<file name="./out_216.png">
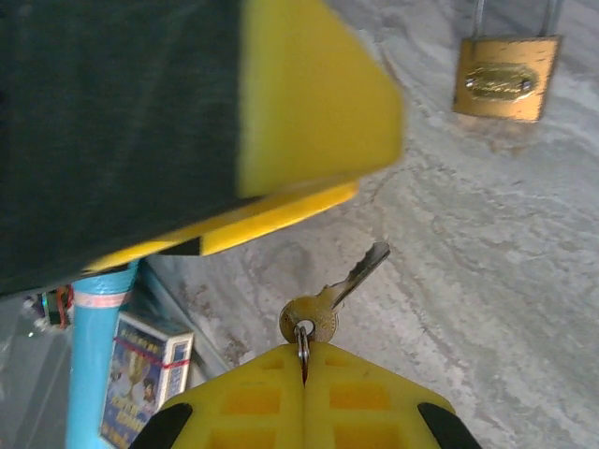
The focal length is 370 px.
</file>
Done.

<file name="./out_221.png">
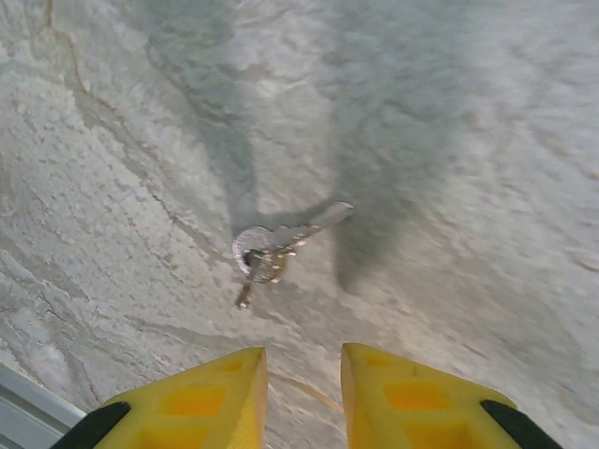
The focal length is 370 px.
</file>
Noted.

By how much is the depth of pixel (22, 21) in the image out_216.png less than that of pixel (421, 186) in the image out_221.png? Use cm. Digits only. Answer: 3.7
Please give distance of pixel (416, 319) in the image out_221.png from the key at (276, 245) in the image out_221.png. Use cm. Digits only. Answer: 4.1
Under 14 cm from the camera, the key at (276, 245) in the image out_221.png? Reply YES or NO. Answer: YES
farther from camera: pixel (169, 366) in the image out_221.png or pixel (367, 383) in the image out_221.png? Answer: pixel (169, 366) in the image out_221.png
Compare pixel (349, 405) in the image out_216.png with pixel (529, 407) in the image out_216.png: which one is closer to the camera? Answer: pixel (349, 405) in the image out_216.png
